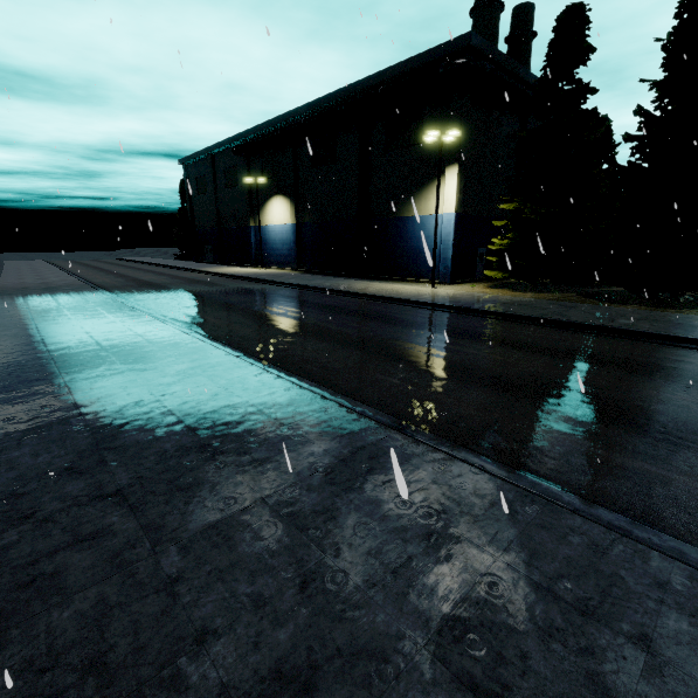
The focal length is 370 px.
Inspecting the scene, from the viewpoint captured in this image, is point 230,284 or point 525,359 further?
point 230,284

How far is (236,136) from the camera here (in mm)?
45889

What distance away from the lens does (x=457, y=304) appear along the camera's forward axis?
1877cm

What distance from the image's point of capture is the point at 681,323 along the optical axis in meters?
14.3

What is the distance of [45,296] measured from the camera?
22063mm

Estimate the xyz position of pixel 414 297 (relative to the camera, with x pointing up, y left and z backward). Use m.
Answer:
(2.92, -3.71, -21.16)

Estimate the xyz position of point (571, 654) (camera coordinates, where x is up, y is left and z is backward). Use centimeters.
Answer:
(-234, -170, -286)

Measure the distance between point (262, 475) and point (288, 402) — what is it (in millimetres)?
2384

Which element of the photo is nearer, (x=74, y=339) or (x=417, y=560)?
(x=417, y=560)

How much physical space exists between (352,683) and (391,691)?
0.28 m

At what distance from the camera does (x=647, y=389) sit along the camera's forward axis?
339 inches

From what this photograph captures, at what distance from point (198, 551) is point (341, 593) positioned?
5.12ft

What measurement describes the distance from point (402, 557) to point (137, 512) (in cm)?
309

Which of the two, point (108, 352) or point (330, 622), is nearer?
point (330, 622)

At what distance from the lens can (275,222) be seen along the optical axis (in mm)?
45044

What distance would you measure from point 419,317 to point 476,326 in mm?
2784

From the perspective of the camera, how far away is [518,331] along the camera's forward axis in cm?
1426

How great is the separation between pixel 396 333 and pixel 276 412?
25.8 ft

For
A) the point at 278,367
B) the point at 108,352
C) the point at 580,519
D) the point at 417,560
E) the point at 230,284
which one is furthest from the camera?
the point at 230,284

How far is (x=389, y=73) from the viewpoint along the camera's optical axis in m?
28.3

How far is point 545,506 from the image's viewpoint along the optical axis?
14.6 feet

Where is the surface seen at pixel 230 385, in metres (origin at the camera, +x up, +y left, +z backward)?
(-0.80, 2.61, -8.30)

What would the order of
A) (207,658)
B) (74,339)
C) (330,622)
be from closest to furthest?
(207,658), (330,622), (74,339)
